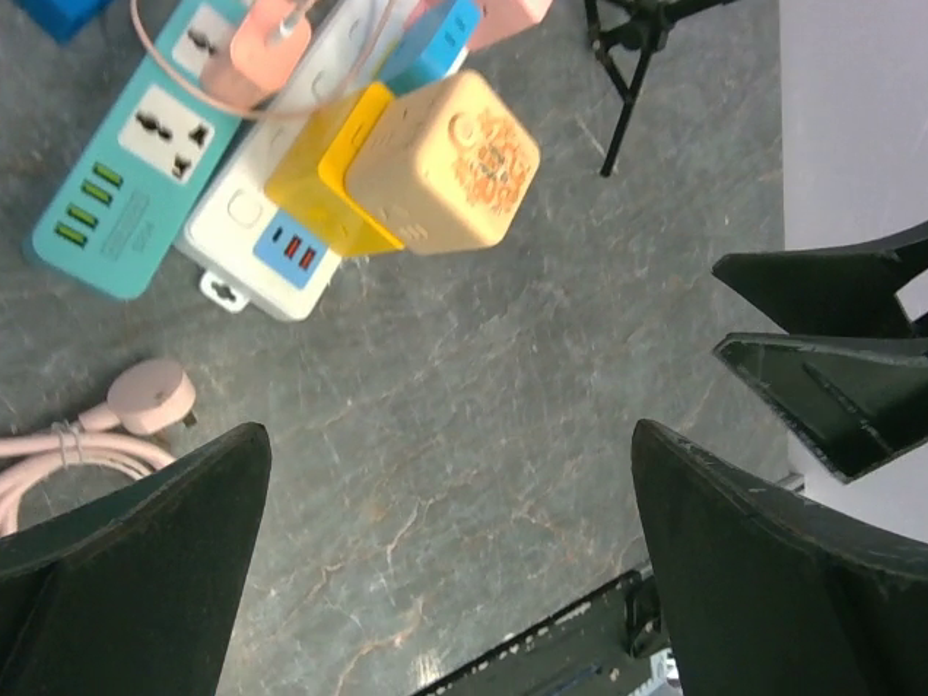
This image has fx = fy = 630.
### If you stood in front of the camera facing into its lens, which hand would be on the side of the yellow cube socket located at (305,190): left or right? Answer in JSON.
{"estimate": "right"}

### If this image is rotated 90 degrees clockwise, would the white power strip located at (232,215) end up above or below the gripper? Answer in JSON.
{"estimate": "above"}

### In a per-half count of items, which half's total, left or right, does the white power strip add to? Answer in JSON.
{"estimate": "left"}

### Sweeping sideways from the photo's centre, which direction gets you to the edge without ever passing the yellow cube socket, right or left? Answer in JSON.
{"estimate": "right"}

